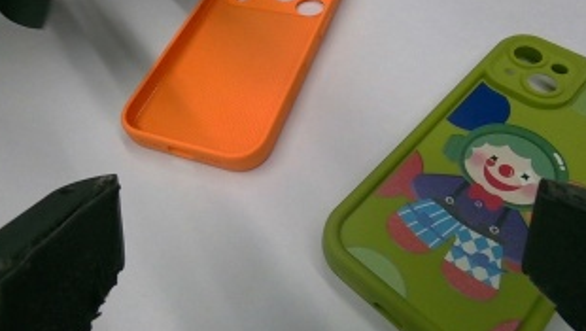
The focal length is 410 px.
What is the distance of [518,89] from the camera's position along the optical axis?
0.593 ft

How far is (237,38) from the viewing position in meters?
0.230

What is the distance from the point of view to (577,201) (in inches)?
3.04

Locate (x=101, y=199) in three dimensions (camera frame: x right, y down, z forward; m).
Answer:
(-0.033, 0.006, 0.070)

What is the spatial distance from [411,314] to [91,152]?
0.159 metres

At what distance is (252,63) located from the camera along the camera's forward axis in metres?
0.218

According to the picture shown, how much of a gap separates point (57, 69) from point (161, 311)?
0.161m

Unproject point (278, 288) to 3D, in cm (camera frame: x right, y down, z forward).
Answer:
(-0.5, 4.5, 15.3)

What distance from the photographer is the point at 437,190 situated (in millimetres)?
158

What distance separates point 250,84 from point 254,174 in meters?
0.054

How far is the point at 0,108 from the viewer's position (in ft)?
0.713

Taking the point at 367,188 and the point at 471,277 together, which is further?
the point at 367,188

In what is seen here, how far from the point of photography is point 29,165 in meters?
0.194

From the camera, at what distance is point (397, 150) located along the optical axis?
0.555ft

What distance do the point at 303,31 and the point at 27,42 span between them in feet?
0.563

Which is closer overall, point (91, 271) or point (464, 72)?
point (91, 271)
